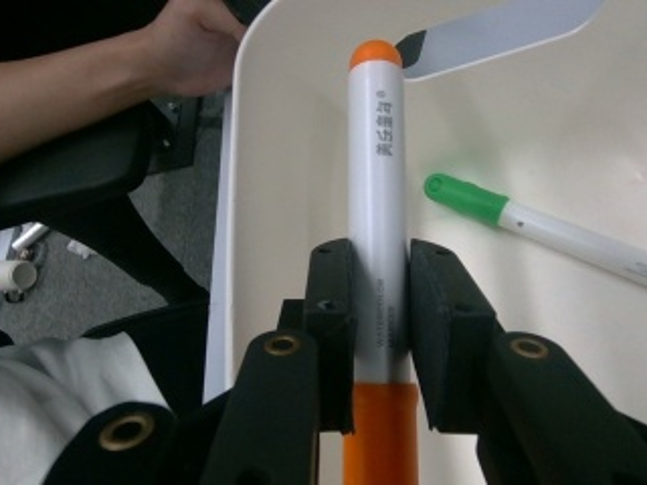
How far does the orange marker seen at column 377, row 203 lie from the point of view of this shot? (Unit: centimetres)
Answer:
Maybe 10.3 centimetres.
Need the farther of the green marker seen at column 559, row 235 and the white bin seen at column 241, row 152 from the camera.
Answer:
The more distant is the green marker.
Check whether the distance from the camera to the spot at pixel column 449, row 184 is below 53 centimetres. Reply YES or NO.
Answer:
YES
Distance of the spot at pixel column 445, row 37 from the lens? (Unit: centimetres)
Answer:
Looks like 31.9 centimetres.
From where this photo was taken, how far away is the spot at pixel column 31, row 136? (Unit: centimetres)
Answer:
Depth: 33.3 centimetres.
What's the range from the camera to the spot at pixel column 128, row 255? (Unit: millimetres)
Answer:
Maybe 479 millimetres.
